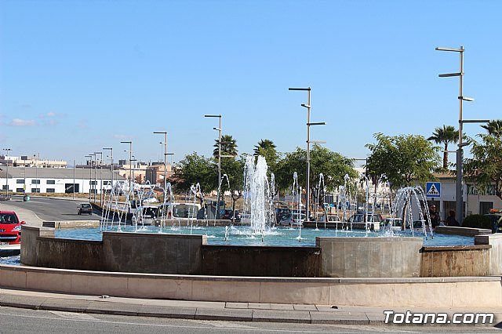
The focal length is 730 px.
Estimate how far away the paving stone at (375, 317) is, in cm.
1355.5
